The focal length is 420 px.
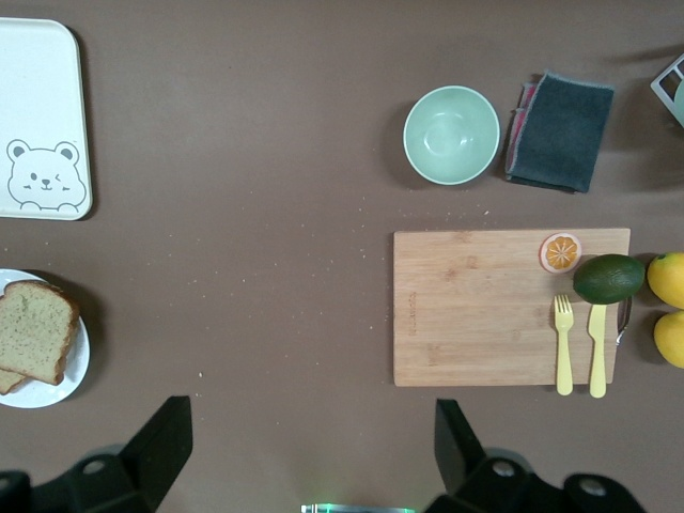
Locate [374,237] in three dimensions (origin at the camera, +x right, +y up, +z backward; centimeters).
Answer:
(4.3, 3.0, -60.0)

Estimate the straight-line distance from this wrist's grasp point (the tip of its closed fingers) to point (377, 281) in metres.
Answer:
0.45

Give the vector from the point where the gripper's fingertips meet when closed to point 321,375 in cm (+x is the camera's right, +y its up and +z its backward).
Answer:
(-2.6, -12.5, -48.6)

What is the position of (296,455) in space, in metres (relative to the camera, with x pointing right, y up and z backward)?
(-0.080, -0.328, -0.683)

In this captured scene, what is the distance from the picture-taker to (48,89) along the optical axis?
0.57 metres

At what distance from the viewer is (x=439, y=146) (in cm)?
55.8

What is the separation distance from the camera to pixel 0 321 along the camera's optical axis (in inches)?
23.02

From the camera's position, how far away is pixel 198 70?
1.842 feet

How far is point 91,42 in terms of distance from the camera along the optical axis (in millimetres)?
558

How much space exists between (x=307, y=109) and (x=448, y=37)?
0.21m

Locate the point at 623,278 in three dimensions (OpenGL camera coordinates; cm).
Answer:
(35.6, -2.6, -52.2)

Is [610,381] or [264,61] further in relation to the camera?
[610,381]

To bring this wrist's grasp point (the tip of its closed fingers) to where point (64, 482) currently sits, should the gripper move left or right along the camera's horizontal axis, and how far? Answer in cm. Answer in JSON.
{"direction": "left", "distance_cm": 5.8}

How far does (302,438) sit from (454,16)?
2.174ft

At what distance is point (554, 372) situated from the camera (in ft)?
2.02

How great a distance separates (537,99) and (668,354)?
405 millimetres

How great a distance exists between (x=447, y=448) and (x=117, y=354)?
667mm

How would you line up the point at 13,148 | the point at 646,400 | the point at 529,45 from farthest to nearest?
the point at 646,400 > the point at 13,148 > the point at 529,45

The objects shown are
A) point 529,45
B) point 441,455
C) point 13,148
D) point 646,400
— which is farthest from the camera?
point 646,400

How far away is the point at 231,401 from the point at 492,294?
440mm

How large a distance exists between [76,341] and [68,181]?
0.25 metres

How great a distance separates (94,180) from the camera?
599 millimetres

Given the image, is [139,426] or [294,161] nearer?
[294,161]

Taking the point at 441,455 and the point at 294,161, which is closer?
the point at 441,455

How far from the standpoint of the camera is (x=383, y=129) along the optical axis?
1.866ft

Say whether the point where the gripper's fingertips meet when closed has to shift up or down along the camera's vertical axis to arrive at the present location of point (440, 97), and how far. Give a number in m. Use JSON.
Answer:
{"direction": "up", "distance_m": 0.262}

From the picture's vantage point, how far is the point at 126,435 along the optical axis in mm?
688
